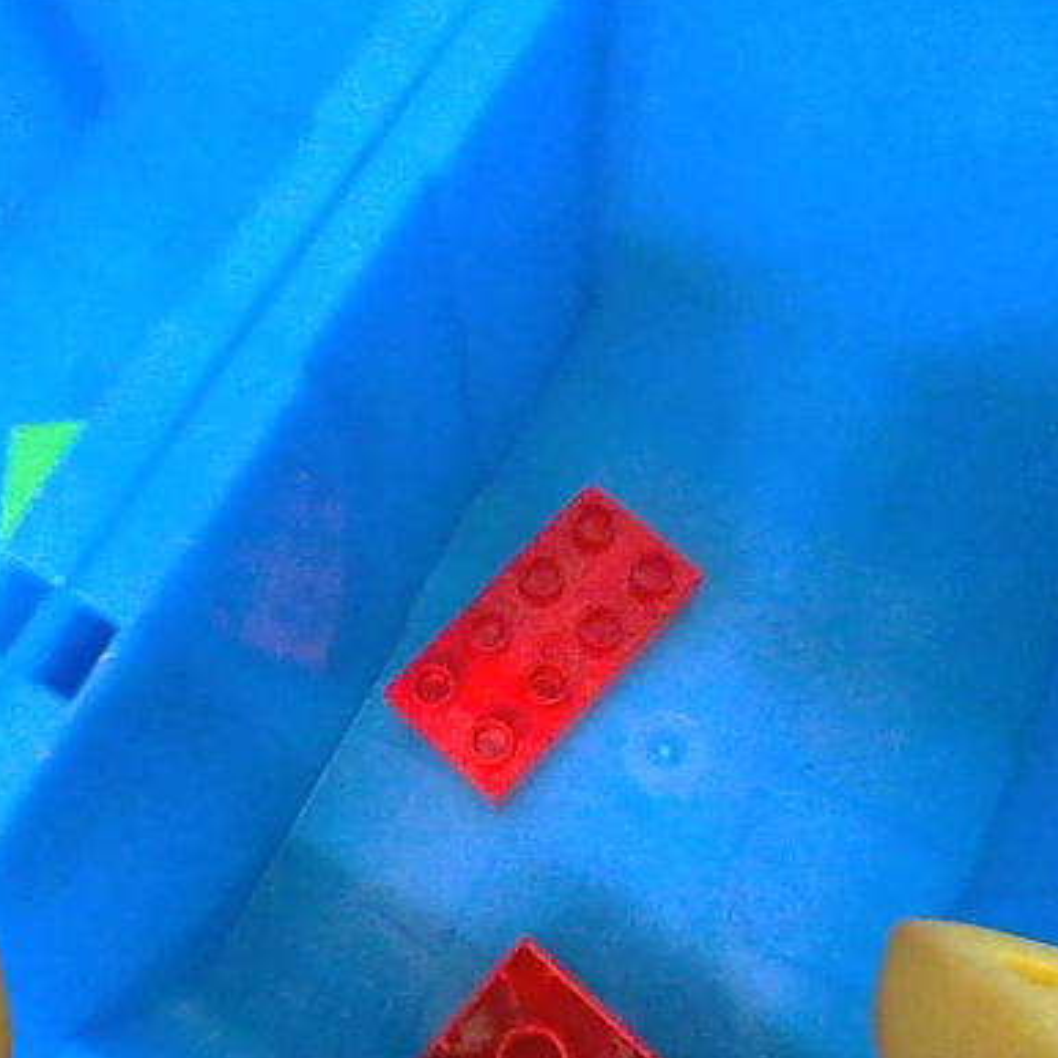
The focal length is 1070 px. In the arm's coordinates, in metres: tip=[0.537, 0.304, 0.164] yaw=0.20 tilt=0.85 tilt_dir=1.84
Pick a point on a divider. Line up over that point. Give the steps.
Divider: at (264, 467)
Where the gripper would land: (489, 1009)
Offset right in the picture ~ -0.024 m
Offset up in the picture ~ 0.067 m
Picture right, in the arm's axes = (cos(yaw), sin(yaw)) = (cos(0.20), sin(0.20)) = (0.980, 0.199)
Picture up, in the arm's axes = (-sin(yaw), cos(yaw)) = (-0.199, 0.980)
Move = offset right * picture right + offset up * picture up = -0.024 * (0.980, 0.199) + 0.067 * (-0.199, 0.980) = (-0.037, 0.061) m
Target = tip + move = (0.537, 0.304) + (-0.037, 0.061) = (0.500, 0.365) m
Length of the move = sqrt((-0.037)**2 + 0.061**2) = 0.071 m
Already lined up (within 0.02 m)? 0.071 >= 0.02, so no
